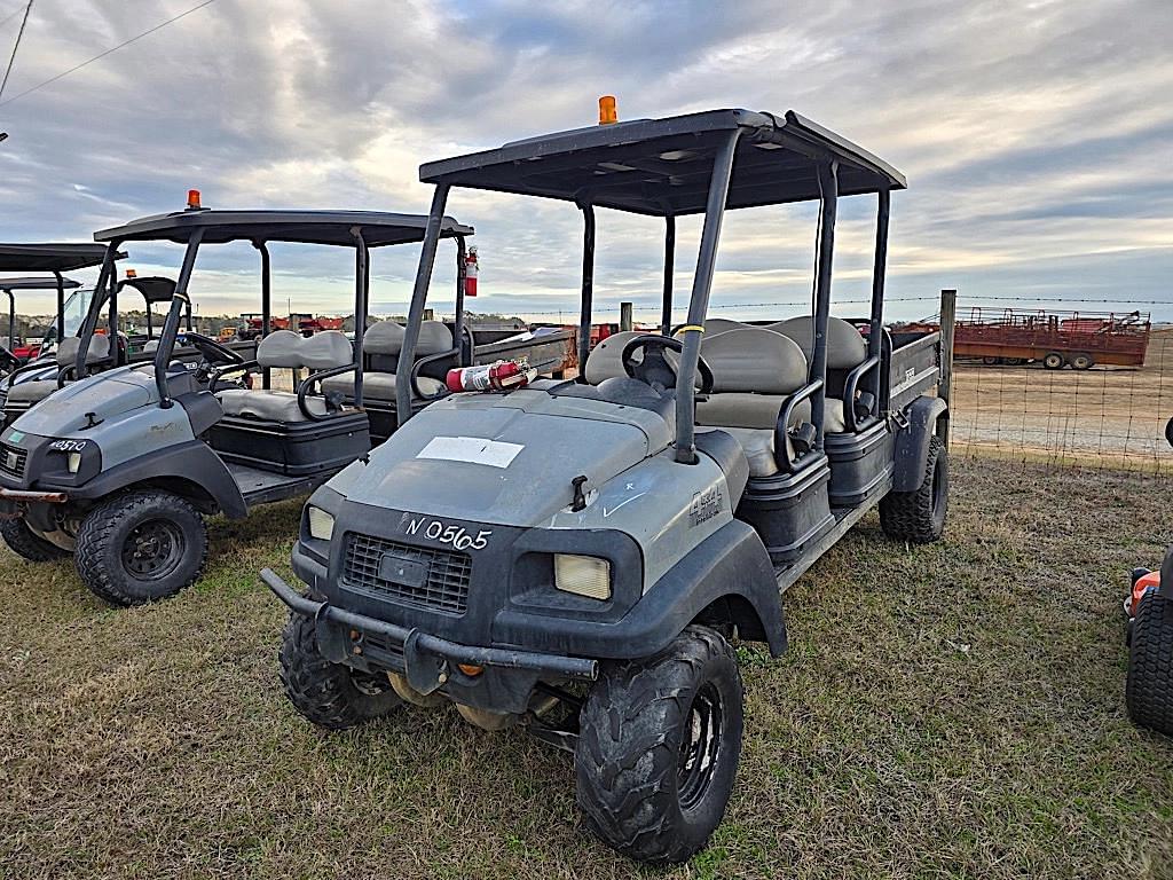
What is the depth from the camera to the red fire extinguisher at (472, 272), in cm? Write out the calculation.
Opposite edges: (472, 246), (471, 297)
True size across the view: about 36.8 cm
Apparent size = sqrt((472 - 471)^2 + (297 - 246)^2) = 51 px
Focal length: about 810 px
Depth = focal length * true size / apparent size = 810 * 36.8 / 51 = 584.5 cm
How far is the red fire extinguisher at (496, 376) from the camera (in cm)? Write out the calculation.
Opposite edges: (445, 379), (537, 373)
True size across the view: about 32.8 cm
Apparent size = sqrt((537 - 445)^2 + (379 - 373)^2) = 92 px
Depth = focal length * true size / apparent size = 810 * 32.8 / 92 = 288.8 cm
